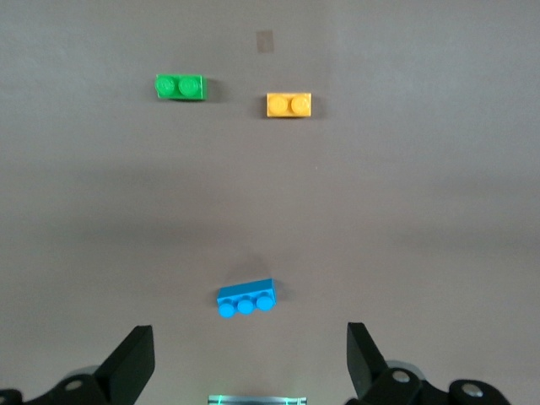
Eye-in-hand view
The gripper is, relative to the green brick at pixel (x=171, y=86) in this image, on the right.
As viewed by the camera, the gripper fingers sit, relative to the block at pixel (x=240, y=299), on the right.
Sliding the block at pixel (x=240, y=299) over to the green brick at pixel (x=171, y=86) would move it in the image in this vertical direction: up.
